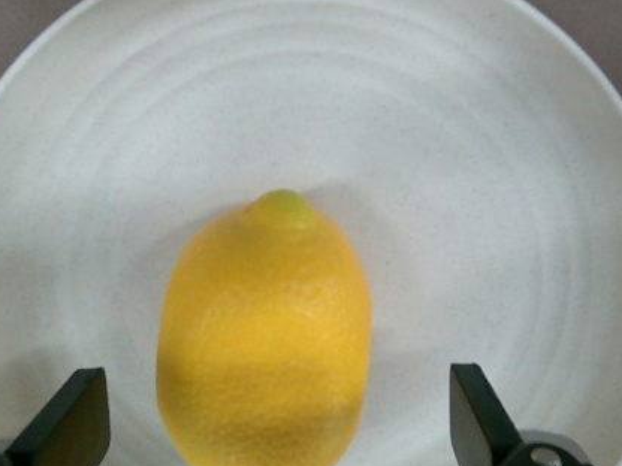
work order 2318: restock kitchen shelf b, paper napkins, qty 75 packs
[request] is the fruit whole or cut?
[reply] looks whole
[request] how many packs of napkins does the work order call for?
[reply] 75 packs
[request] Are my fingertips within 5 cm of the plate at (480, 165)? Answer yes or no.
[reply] No.
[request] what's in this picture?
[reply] a yellow lemon with a greenish tip sits on a round white plate, with two dark gripper fingers at the bottom edge.
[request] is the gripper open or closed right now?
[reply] it's open, with its fingers spread apart.
